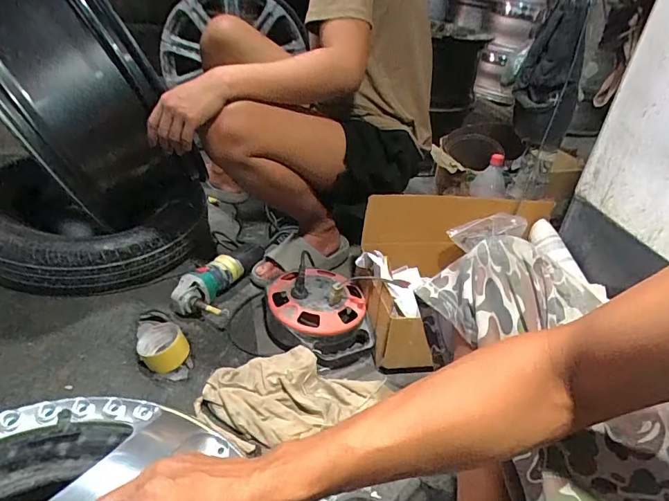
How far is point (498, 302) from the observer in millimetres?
486

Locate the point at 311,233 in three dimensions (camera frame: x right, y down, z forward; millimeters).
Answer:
(-56, -41, 1064)

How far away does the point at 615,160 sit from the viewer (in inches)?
32.85

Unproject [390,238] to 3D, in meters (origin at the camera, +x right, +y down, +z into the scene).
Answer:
(0.134, -0.029, 1.048)

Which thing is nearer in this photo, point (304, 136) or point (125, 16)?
point (304, 136)

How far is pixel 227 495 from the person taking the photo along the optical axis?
31.2 centimetres

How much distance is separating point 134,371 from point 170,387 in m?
0.081

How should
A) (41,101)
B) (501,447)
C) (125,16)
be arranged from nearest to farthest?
1. (501,447)
2. (41,101)
3. (125,16)

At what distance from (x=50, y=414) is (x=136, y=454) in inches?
3.98

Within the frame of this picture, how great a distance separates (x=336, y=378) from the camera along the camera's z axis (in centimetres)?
83.6

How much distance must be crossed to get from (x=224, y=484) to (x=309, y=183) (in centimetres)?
68.2

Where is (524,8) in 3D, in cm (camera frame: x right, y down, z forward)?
(77.8, -99.1, 180.9)

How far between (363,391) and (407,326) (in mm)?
146

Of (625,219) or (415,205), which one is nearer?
(625,219)

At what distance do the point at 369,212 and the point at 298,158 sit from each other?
0.200 m

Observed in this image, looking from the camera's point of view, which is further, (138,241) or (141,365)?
(138,241)

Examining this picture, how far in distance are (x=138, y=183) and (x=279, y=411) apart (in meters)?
0.686

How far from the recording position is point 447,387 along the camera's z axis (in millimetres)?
338

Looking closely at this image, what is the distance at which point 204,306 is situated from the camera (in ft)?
3.016

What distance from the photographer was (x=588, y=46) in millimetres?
847

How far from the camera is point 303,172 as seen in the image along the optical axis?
2.981 feet

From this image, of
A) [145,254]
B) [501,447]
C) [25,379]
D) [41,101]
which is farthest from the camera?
[145,254]

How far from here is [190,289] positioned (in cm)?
94.3
